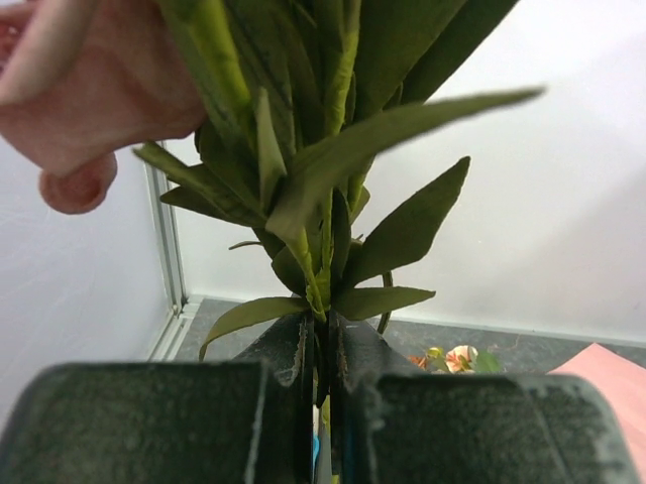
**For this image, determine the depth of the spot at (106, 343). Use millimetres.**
That's 618 mm.

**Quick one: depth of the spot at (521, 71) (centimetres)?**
Close to 60.4 cm.

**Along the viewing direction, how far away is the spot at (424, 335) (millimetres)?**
The spot at (424, 335) sits about 816 mm away.

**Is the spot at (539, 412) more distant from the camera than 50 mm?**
no

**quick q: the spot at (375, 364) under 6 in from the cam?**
yes

